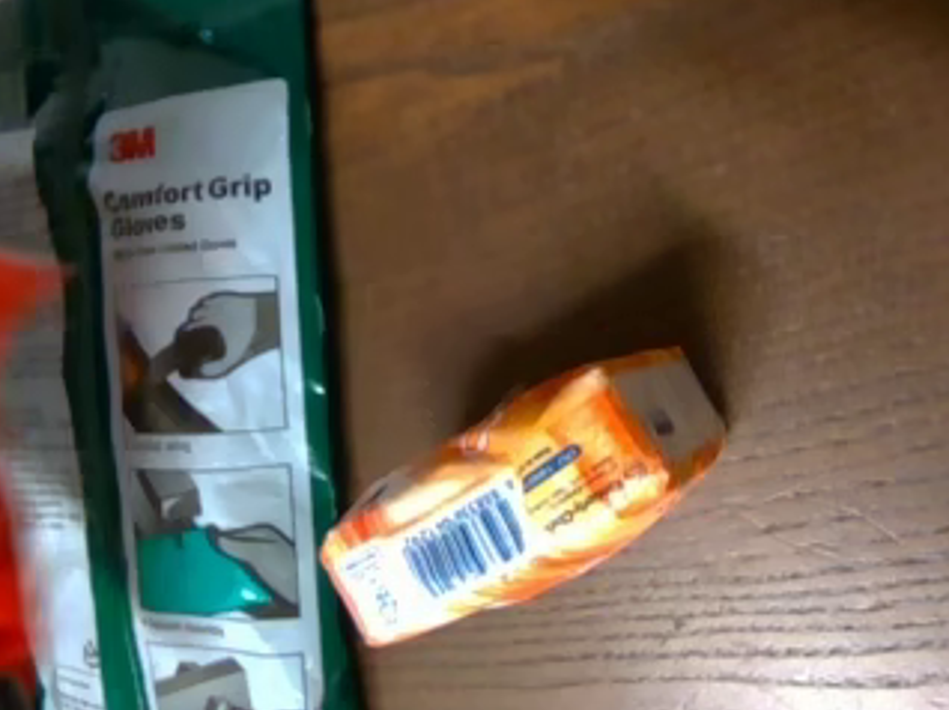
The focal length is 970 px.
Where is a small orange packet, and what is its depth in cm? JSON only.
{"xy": [535, 493], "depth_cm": 17.2}
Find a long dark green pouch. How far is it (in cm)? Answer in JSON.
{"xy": [126, 58], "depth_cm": 25.3}
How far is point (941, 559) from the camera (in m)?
0.195
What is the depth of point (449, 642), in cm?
24.6
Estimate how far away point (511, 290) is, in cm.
22.6
